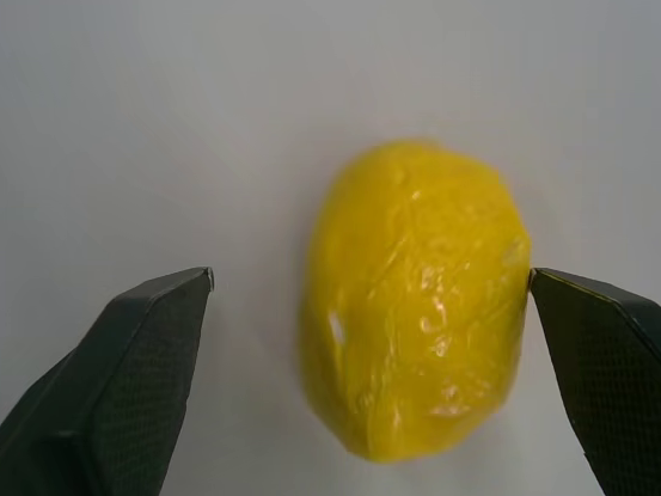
- viewer distance to the spot at pixel column 417, row 301 (cm): 8.2
- depth to the lemon at column 416, row 297 (cm): 8.2
- the spot at pixel column 392, row 281 observed depth (cm): 8.3
